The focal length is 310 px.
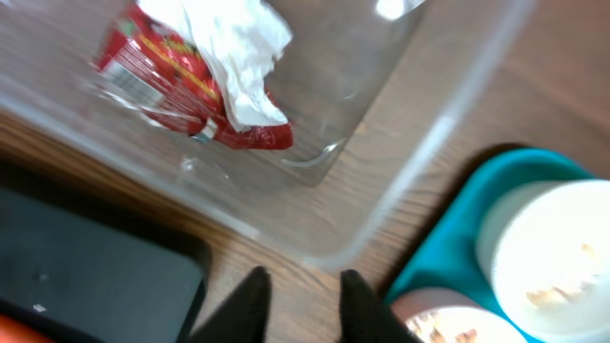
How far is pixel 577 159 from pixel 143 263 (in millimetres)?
362

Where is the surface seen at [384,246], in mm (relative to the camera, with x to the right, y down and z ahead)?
(65, 61, 258)

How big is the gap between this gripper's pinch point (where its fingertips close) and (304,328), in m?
0.208

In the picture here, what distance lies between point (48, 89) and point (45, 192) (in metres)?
0.077

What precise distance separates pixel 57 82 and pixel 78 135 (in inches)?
1.58

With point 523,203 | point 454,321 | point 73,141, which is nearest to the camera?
point 523,203

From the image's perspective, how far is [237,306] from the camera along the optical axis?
2.66 inches

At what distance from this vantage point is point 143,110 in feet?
0.653

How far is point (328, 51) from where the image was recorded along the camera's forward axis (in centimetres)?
22.3

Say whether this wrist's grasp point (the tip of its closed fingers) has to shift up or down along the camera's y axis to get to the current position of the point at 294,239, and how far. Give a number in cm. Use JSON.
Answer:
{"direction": "down", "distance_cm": 2.1}

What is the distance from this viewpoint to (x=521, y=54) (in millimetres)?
225

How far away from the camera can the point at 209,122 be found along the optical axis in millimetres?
184

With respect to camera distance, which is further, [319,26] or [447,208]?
[447,208]

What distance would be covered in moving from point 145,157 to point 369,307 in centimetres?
22.3

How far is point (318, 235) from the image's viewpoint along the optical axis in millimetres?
255

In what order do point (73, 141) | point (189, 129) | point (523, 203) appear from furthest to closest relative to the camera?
1. point (73, 141)
2. point (523, 203)
3. point (189, 129)

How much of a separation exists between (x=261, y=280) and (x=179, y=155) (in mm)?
183

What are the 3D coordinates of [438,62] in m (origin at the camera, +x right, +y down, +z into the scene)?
(0.097, -0.081, 0.226)

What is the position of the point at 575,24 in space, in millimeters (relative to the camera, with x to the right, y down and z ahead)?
(194, -107, 222)

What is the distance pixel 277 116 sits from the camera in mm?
188

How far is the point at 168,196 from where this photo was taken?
246 mm

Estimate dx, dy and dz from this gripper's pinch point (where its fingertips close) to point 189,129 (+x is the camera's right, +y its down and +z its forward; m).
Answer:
(-0.070, -0.060, 0.092)

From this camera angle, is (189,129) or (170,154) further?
(170,154)

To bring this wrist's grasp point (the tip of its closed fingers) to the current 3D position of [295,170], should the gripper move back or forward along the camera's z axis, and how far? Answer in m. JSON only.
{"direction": "forward", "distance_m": 0.147}

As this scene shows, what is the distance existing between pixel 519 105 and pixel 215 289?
286 mm

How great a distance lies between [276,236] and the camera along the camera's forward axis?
0.255 m

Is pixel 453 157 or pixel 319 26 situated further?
pixel 453 157
